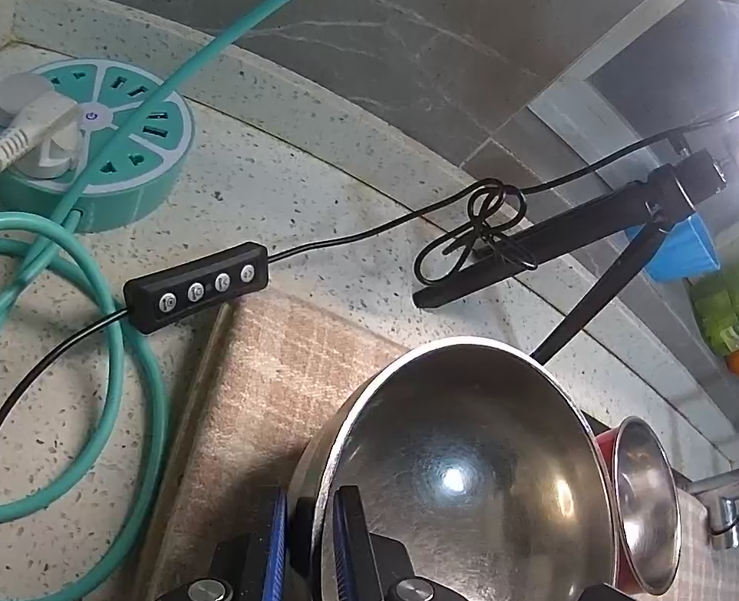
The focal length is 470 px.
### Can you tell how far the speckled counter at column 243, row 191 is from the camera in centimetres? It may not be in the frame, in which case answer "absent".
27.6 cm

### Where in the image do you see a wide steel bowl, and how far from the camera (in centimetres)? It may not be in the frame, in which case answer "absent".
column 458, row 498, 17.3 cm

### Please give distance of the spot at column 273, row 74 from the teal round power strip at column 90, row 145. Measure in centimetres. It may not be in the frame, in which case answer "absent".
13.1 cm

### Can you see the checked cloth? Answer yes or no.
Yes

